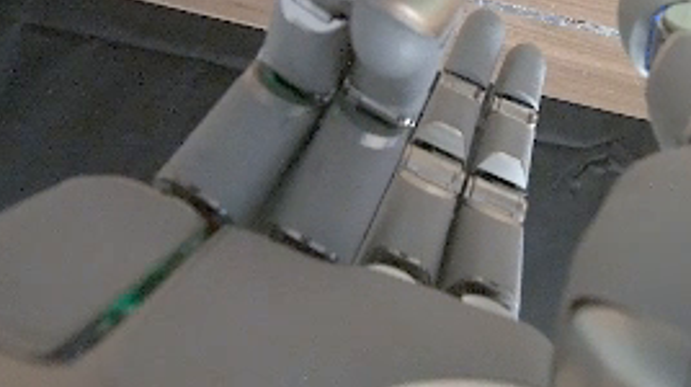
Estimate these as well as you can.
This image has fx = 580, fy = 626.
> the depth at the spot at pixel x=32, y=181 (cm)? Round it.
72 cm
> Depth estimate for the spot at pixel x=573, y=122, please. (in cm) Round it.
65 cm
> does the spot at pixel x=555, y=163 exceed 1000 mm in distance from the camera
no
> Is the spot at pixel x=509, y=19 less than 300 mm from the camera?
no
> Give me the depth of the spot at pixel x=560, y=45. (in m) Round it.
0.46 m
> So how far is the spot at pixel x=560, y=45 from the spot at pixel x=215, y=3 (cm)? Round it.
36 cm
